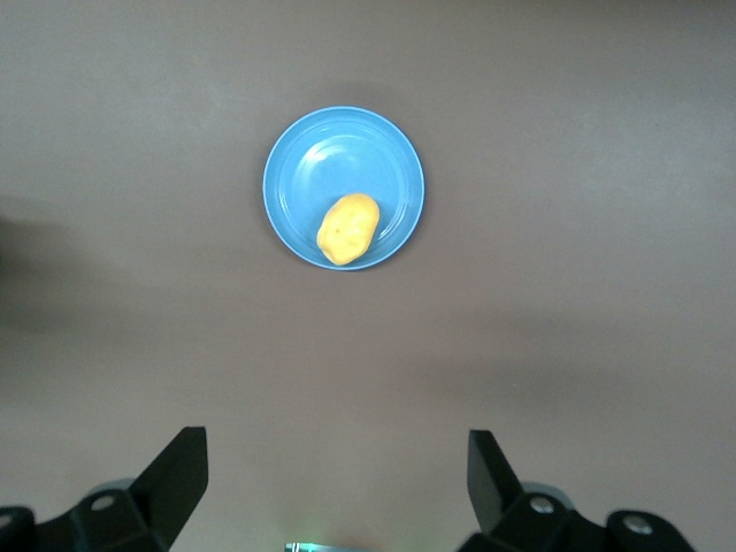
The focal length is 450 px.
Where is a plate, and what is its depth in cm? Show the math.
Location: (340, 150)
Edge pixels: (263, 188), (423, 188)
Span in pixels = 423 − 263 = 160 px
Real span ≈ 19.9 cm
Depth = focal length × real span / span in pixels = 450 × 19.9 / 160 = 56.0 cm
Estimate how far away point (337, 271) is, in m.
0.597
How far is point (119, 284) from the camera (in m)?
0.601
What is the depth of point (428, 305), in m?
0.605
